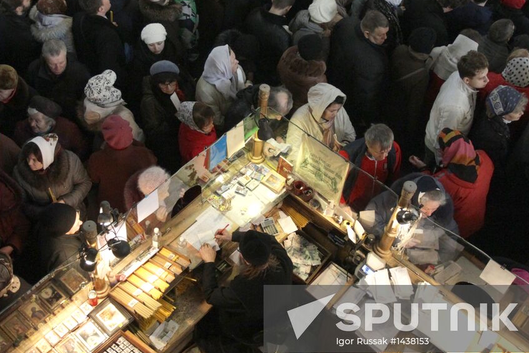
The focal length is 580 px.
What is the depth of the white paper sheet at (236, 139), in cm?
512.9
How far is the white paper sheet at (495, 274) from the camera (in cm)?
427.7
